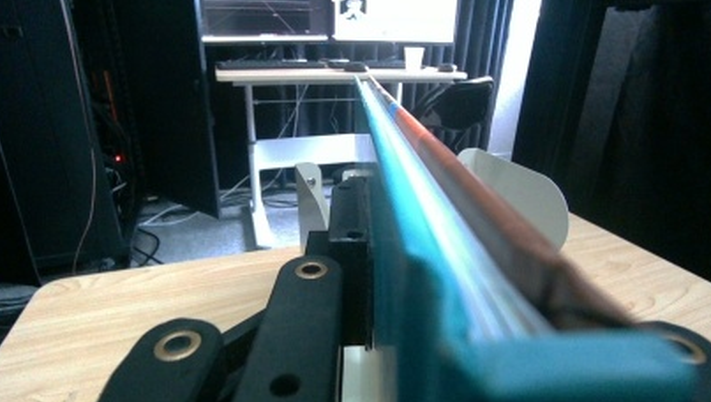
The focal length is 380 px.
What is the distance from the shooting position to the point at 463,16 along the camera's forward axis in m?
2.140

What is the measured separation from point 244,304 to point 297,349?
1.312 feet

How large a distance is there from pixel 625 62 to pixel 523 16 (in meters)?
1.122

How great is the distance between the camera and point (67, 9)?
106.5 cm

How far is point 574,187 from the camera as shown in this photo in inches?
60.37

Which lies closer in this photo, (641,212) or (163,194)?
(641,212)

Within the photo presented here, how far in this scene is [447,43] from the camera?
1949mm

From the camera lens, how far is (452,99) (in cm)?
108.5

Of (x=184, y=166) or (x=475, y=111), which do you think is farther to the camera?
(x=184, y=166)

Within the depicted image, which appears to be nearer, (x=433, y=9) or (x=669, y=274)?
(x=669, y=274)

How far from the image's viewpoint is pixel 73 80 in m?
1.120

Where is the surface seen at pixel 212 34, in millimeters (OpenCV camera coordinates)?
(-632, -738, 1672)

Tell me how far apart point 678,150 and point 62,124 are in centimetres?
191.4

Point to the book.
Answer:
(434,187)

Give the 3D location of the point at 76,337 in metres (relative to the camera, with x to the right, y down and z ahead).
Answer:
(-0.276, 0.136, 0.373)

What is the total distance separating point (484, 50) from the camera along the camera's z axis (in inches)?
89.05

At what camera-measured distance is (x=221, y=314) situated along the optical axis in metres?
0.413

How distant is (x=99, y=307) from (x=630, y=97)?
1.606 metres
